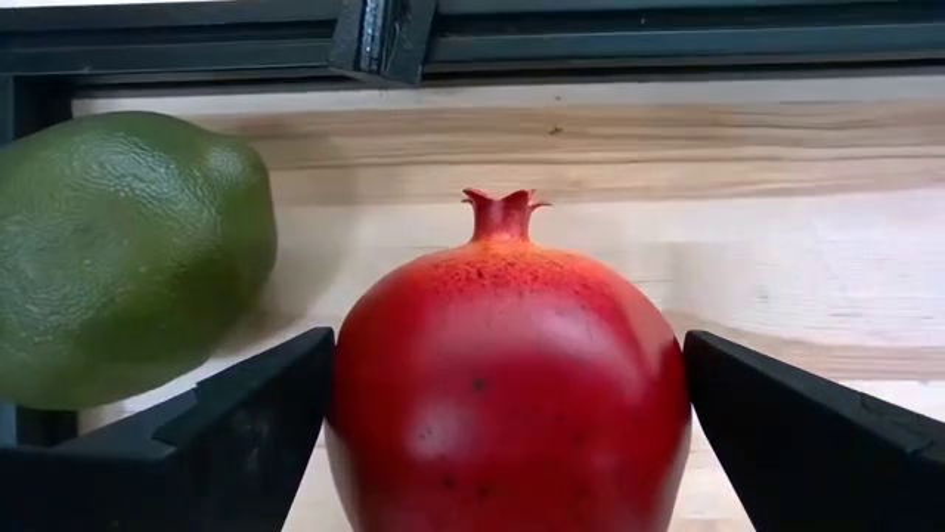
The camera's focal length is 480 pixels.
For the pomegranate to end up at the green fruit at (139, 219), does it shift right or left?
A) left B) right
A)
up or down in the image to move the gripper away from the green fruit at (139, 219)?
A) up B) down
B)
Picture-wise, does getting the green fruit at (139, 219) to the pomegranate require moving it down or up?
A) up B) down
B)
